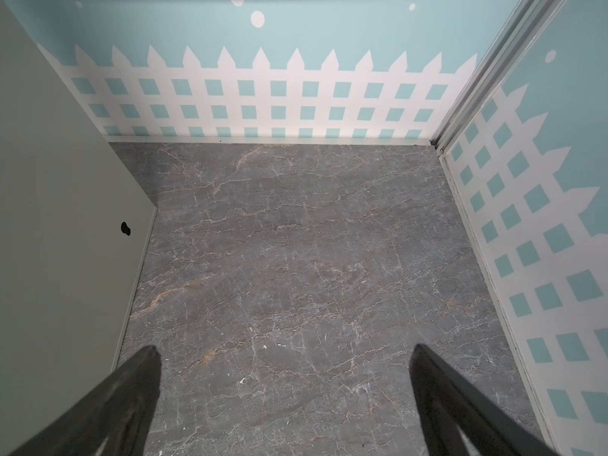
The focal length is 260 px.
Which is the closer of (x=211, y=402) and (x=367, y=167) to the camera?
(x=211, y=402)

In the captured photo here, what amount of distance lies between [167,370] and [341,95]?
1.683 ft

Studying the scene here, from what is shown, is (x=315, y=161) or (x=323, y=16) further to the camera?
(x=315, y=161)

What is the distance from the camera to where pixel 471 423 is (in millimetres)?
69

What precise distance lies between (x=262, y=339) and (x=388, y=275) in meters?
0.22

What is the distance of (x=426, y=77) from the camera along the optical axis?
1.549ft

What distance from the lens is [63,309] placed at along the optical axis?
0.795ft

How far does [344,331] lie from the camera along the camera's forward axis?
0.38 metres

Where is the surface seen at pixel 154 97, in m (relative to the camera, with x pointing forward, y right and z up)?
(0.464, -0.289, 0.237)

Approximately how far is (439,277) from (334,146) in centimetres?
30.1

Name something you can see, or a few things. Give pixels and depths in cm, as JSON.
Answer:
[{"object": "floor", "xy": [301, 257], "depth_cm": 42.2}]

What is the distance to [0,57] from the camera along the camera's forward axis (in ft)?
0.57

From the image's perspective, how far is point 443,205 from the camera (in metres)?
0.49

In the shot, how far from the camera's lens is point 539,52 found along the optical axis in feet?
1.27

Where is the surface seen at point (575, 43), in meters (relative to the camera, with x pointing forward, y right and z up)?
(0.343, 0.344, 0.221)

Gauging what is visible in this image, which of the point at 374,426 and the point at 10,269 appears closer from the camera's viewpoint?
the point at 10,269

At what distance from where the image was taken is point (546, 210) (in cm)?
38.5

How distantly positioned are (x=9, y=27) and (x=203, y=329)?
34.9 cm
